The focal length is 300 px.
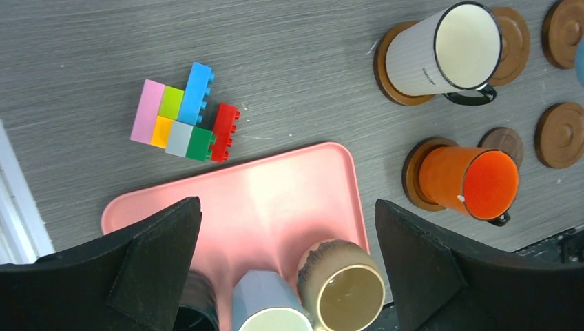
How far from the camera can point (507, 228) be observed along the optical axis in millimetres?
498

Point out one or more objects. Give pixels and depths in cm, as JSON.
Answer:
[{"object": "pink tray", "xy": [275, 187], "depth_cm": 38.1}]

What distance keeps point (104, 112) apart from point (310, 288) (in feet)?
0.973

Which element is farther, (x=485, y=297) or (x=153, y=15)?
(x=153, y=15)

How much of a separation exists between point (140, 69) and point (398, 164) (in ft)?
1.147

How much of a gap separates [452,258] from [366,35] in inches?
14.53

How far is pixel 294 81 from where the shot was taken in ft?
1.214

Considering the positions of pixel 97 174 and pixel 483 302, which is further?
pixel 97 174

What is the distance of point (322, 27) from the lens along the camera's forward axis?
37.0 cm

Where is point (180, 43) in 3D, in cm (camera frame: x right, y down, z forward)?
(-12.4, -13.9, 33.1)

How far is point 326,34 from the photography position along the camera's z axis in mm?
372

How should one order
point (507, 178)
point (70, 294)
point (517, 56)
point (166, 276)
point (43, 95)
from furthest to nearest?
point (517, 56) > point (507, 178) > point (43, 95) > point (166, 276) > point (70, 294)

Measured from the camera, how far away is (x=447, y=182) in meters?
0.367

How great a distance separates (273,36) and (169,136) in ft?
0.574

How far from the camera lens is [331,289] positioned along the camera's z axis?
334mm

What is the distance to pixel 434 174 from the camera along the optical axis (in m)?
0.392

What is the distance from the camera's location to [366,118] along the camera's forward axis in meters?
0.403

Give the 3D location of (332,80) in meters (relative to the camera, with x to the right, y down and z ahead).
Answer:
(0.053, -0.112, 0.383)
